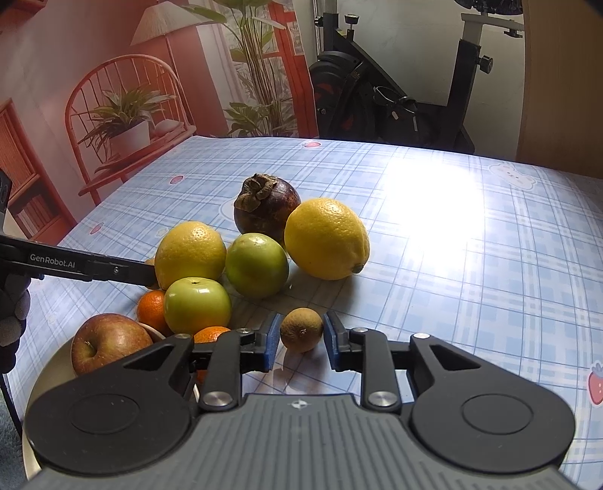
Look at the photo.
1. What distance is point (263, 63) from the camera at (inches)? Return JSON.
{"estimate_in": 34.2}
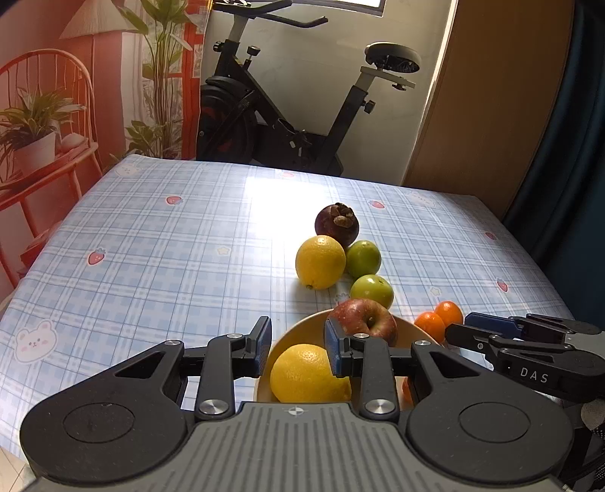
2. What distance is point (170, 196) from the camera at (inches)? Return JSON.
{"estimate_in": 16.7}
